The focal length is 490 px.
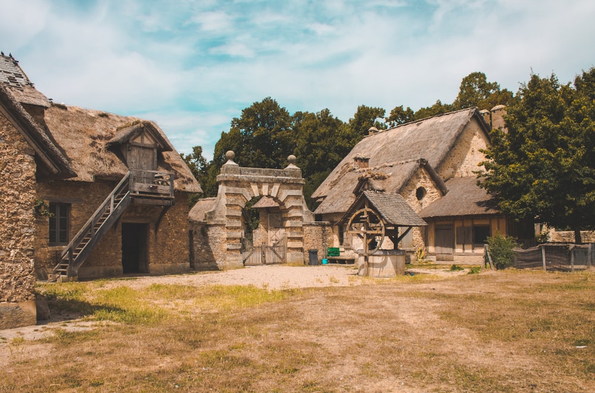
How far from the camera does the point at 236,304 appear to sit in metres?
11.8

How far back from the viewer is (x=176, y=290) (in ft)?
47.4

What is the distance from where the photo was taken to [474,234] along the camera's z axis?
24703 mm

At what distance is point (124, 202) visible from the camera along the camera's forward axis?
741 inches

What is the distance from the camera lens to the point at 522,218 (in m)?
20.8

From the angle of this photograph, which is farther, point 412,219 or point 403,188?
point 403,188

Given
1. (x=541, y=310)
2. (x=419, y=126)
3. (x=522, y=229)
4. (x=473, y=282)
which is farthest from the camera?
(x=419, y=126)

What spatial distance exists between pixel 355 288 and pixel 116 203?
10.6m

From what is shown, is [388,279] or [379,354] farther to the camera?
[388,279]

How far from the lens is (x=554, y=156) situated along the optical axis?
1845 centimetres

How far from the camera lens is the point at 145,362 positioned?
6.69 metres

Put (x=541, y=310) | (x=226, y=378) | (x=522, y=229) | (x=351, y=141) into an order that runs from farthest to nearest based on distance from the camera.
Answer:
(x=351, y=141) → (x=522, y=229) → (x=541, y=310) → (x=226, y=378)

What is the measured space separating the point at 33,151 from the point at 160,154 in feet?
41.9

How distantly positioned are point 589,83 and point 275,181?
15.5m

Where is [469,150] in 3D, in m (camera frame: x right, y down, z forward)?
(10.83, -2.93, 31.00)

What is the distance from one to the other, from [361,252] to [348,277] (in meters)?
1.03

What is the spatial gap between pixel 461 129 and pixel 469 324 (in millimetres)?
22652

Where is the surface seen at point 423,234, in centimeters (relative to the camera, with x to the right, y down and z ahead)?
(686, 207, 2664)

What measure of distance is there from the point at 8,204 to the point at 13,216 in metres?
0.24

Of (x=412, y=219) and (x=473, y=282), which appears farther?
(x=412, y=219)

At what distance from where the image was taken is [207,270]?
22.9 metres

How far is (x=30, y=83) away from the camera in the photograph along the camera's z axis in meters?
18.4

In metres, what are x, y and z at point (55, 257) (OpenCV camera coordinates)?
(-8.93, 2.26, 18.12)
